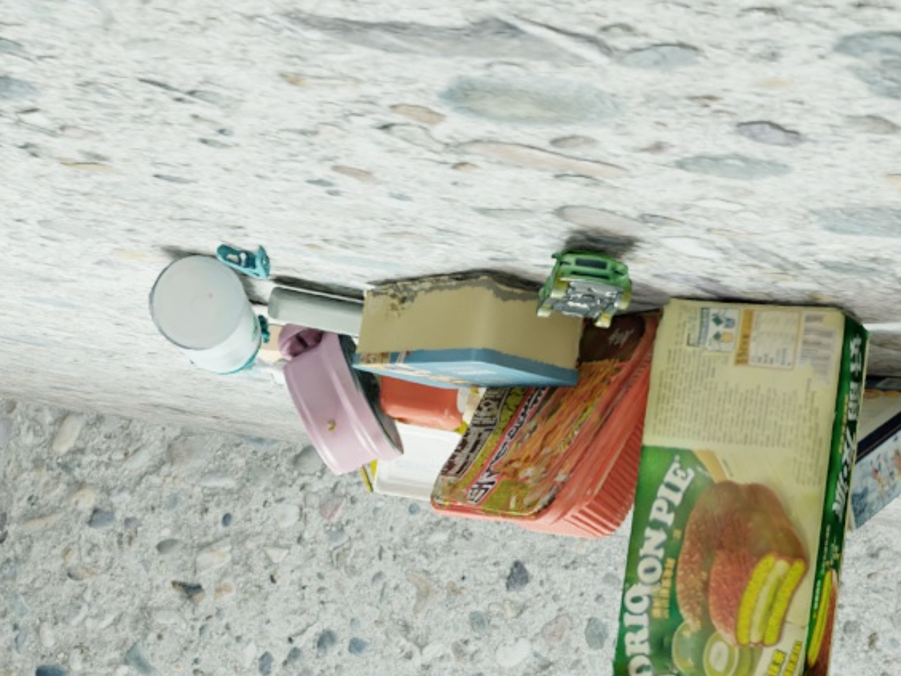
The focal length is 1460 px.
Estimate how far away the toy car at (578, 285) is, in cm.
79.4
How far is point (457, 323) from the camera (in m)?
0.939
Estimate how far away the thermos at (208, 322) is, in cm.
112.1
